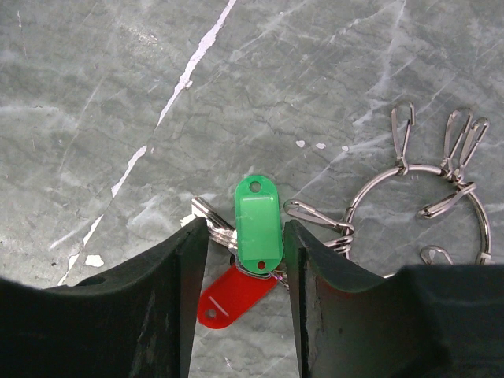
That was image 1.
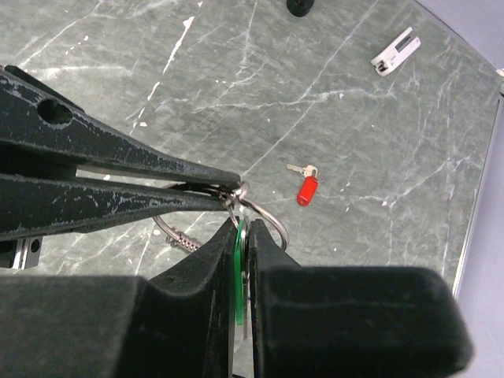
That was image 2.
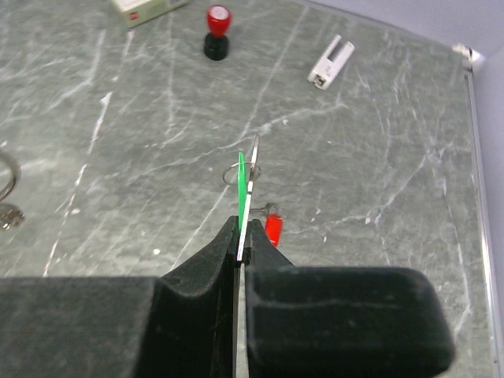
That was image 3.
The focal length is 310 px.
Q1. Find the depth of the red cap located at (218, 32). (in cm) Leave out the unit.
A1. 44.4

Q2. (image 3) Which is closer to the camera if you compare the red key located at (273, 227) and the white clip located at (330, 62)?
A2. red key

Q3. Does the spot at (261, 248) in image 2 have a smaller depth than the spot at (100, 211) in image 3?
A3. yep

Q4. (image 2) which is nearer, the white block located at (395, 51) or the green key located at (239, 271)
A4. green key

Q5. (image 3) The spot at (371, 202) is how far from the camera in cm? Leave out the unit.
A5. 46.8

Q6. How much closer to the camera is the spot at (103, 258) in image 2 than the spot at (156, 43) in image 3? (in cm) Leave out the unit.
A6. 10.5

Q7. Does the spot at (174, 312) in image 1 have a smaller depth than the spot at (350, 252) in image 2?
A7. yep

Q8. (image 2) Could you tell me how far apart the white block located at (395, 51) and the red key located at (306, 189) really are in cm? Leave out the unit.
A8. 29.0

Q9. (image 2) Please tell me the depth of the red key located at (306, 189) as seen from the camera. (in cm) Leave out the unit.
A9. 46.9

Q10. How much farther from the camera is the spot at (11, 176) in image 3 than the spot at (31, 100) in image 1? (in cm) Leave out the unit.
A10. 22.5

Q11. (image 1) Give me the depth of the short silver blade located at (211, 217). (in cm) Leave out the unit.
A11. 15.8

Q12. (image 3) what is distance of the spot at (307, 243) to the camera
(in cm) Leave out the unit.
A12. 42.9

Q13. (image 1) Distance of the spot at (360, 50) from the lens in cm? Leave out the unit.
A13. 16.6

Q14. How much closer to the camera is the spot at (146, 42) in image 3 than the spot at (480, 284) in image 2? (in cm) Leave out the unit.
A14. 9.5

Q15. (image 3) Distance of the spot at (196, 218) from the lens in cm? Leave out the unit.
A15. 40.9

